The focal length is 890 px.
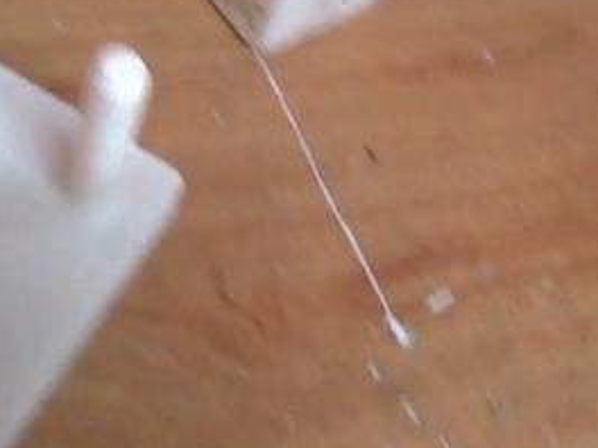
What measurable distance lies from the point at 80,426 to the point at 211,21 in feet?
0.479

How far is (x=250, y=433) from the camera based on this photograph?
247mm

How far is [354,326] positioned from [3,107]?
121mm

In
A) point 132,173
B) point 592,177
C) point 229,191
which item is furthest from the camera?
point 592,177

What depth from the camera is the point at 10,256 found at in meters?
0.234

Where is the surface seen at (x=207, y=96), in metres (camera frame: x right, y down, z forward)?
(-0.030, -0.043, 0.293)

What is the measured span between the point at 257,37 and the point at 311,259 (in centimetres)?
8.0

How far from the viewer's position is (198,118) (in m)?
0.289

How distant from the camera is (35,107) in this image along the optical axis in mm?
255

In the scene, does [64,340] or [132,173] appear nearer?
[64,340]

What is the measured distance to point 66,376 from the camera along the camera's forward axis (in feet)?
0.785

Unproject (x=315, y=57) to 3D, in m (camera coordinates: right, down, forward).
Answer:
(0.006, -0.060, 0.315)

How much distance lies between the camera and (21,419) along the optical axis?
0.223 meters

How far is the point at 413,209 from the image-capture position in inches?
11.69

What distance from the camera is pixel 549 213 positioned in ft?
1.029

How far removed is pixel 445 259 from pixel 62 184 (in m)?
0.124

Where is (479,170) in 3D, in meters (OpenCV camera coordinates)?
(0.064, -0.019, 0.313)

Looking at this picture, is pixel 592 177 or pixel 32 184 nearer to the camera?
pixel 32 184

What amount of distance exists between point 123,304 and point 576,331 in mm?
148

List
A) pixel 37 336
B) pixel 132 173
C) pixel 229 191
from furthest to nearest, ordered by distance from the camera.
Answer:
pixel 229 191, pixel 132 173, pixel 37 336

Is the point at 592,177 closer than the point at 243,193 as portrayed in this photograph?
No

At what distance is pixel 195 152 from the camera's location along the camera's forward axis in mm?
282

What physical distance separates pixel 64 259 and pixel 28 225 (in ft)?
0.044
